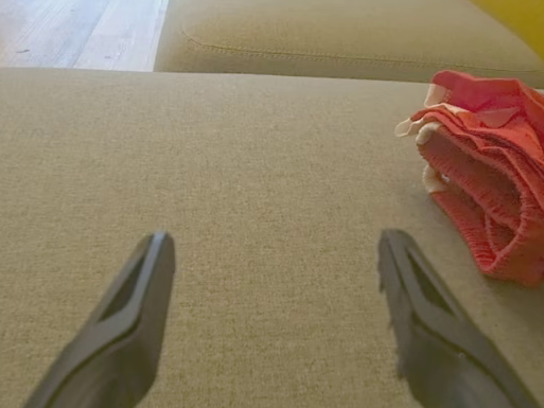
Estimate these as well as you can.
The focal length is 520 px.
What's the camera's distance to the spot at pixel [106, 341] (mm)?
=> About 77 millimeters.
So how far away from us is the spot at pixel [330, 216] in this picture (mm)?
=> About 299 millimeters.
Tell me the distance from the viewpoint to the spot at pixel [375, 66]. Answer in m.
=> About 0.681 meters.
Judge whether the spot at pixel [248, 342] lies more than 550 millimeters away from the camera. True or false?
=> False.
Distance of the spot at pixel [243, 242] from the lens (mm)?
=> About 277 millimeters.
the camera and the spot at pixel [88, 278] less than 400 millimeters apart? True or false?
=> True.
